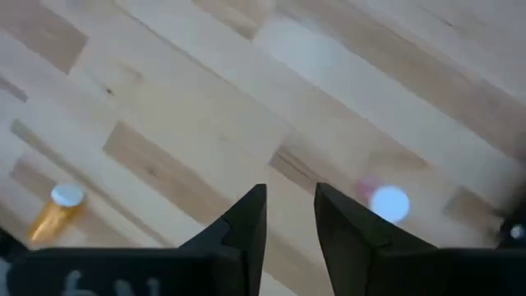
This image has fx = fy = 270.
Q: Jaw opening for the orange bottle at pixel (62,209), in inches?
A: Probably around 1.1 in.
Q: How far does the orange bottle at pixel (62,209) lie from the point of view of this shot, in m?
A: The depth is 0.275 m.
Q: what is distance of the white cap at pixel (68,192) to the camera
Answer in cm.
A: Estimated at 27.1 cm.
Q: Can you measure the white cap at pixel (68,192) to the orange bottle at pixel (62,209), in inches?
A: They're about 0.8 in apart.
